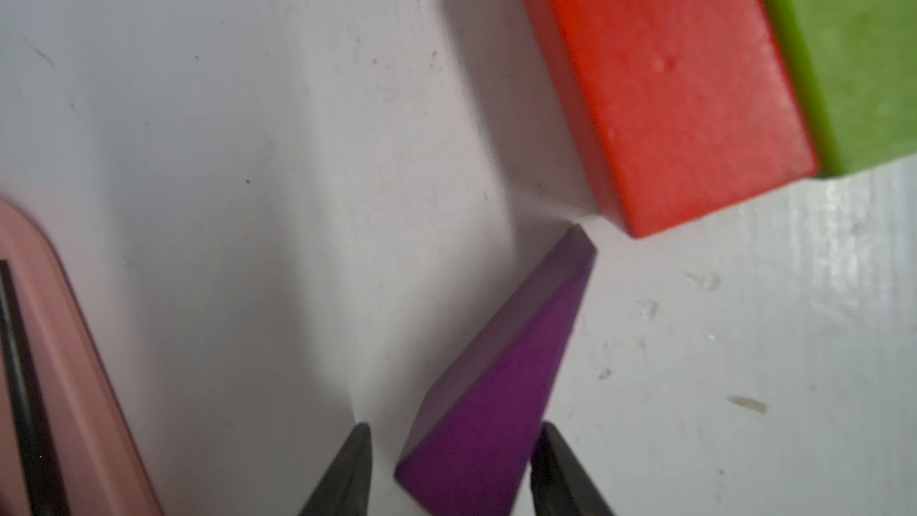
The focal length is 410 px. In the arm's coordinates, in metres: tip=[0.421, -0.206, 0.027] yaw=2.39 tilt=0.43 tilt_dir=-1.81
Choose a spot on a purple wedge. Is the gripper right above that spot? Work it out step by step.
Purple wedge: at (488, 418)
Going straight down, the gripper lands at: (452, 437)
Offset right in the picture ≈ 0.010 m
Offset up in the picture ≈ 0.015 m
Picture right, in the arm's axes = (cos(yaw), sin(yaw)) = (cos(2.39), sin(2.39)) = (-0.731, 0.683)
Picture up, in the arm's axes = (-sin(yaw), cos(yaw)) = (-0.683, -0.731)
Move = offset right * picture right + offset up * picture up = 0.010 * (-0.731, 0.683) + 0.015 * (-0.683, -0.731) = (-0.018, -0.004) m
Target = tip + move = (0.421, -0.206) + (-0.018, -0.004) = (0.403, -0.210) m
Length of the move = sqrt((-0.018)^2 + (-0.004)^2) = 0.018 m
Lined up (within 0.02 m)? 0.018 < 0.02, so yes
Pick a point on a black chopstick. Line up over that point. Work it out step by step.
Black chopstick: at (21, 418)
Going straight down, the gripper lands at: (452, 437)
Offset right in the picture ≈ -0.138 m
Offset up in the picture ≈ -0.014 m, after correcting for the viewing angle (in raw pixels, the point is above the landing spot)
Picture right, in the arm's axes = (cos(yaw), sin(yaw)) = (cos(2.39), sin(2.39)) = (-0.731, 0.683)
Picture up, in the arm's axes = (-sin(yaw), cos(yaw)) = (-0.683, -0.731)
Move = offset right * picture right + offset up * picture up = -0.138 * (-0.731, 0.683) + (-0.014) * (-0.683, -0.731) = (0.110, -0.084) m
Target = tip + move = (0.421, -0.206) + (0.110, -0.084) = (0.531, -0.290) m
Length of the move = sqrt(0.110^2 + (-0.084)^2) = 0.138 m
Already lined up (within 0.02 m)? 0.138 >= 0.02, so no
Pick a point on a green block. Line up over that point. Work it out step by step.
Green block: at (888, 11)
Going straight down, the gripper lands at: (452, 437)
Offset right in the picture ≈ 0.067 m
Offset up in the picture ≈ 0.079 m
Picture right, in the arm's axes = (cos(yaw), sin(yaw)) = (cos(2.39), sin(2.39)) = (-0.731, 0.683)
Picture up, in the arm's axes = (-sin(yaw), cos(yaw)) = (-0.683, -0.731)
Move = offset right * picture right + offset up * picture up = 0.067 * (-0.731, 0.683) + 0.079 * (-0.683, -0.731) = (-0.103, -0.012) m
Target = tip + move = (0.421, -0.206) + (-0.103, -0.012) = (0.318, -0.218) m
Length of the move = sqrt((-0.103)^2 + (-0.012)^2) = 0.104 m
Already lined up (within 0.02 m)? 0.104 >= 0.02, so no
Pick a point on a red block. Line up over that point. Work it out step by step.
Red block: at (658, 43)
Going straight down, the gripper lands at: (452, 437)
Offset right in the picture ≈ 0.037 m
Offset up in the picture ≈ 0.077 m
Picture right, in the arm's axes = (cos(yaw), sin(yaw)) = (cos(2.39), sin(2.39)) = (-0.731, 0.683)
Picture up, in the arm's axes = (-sin(yaw), cos(yaw)) = (-0.683, -0.731)
Move = offset right * picture right + offset up * picture up = 0.037 * (-0.731, 0.683) + 0.077 * (-0.683, -0.731) = (-0.080, -0.031) m
Target = tip + move = (0.421, -0.206) + (-0.080, -0.031) = (0.341, -0.237) m
Length of the move = sqrt((-0.080)^2 + (-0.031)^2) = 0.086 m
Already lined up (within 0.02 m)? 0.086 >= 0.02, so no
